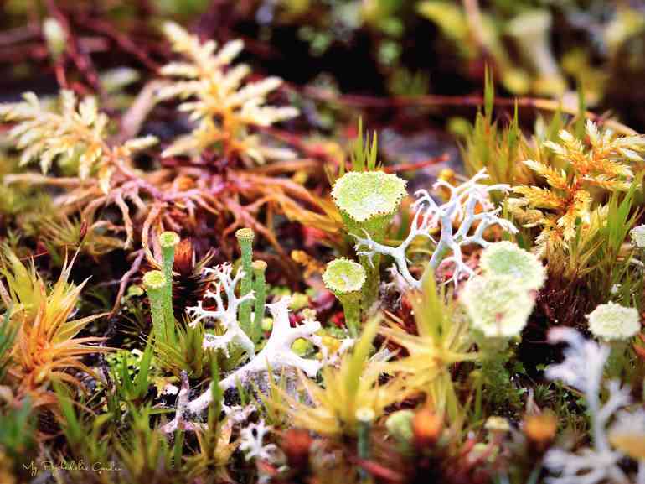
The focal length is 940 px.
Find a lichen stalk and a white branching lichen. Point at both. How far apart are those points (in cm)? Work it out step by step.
Lichen stalk: pixel (167, 275), depth: about 11.2 cm
White branching lichen: pixel (446, 222), depth: about 11.1 cm
Offset across the image: about 3.3 cm
Depth offset = 11.2 - 11.1 = 0.1 cm
Total distance = sqrt(offset across the image^2 + depth offset^2) = sqrt(3.3^2 + 0.1^2) = 3.3 cm
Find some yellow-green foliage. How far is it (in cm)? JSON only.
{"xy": [432, 346], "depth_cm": 10.3}
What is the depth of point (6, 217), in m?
0.137
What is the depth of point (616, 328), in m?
0.101
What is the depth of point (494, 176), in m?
0.129
